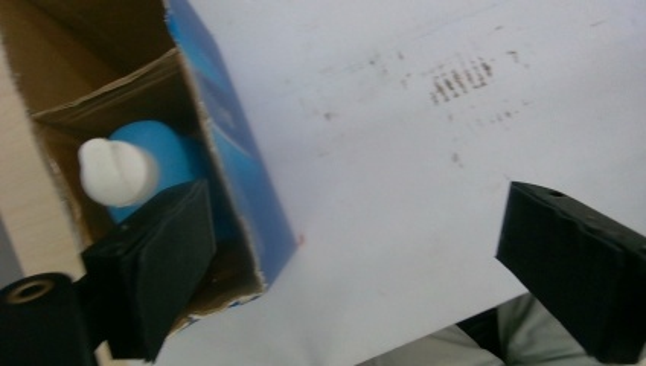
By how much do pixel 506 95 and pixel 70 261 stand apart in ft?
1.71

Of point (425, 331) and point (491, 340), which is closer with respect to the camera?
point (425, 331)

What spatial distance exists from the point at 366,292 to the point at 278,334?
105 mm

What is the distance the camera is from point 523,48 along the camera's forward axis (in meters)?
0.36

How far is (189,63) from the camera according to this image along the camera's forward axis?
0.661 feet

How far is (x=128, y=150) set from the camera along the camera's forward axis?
0.535 ft

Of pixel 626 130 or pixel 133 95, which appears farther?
pixel 626 130

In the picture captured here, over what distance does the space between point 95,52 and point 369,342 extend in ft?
1.26

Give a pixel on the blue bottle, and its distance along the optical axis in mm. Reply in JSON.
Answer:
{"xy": [153, 163], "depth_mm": 178}

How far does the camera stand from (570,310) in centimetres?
7.2

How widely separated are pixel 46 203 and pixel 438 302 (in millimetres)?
451

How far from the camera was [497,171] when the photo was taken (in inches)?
13.94

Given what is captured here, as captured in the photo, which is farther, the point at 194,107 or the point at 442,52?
the point at 442,52

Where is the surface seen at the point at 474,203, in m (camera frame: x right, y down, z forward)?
(0.162, 0.022, 0.353)

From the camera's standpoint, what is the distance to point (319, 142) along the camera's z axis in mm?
357

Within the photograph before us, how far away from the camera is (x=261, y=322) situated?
13.85 inches

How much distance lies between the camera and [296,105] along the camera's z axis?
0.36m

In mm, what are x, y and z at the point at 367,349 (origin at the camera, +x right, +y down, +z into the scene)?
(47, 177, 350)
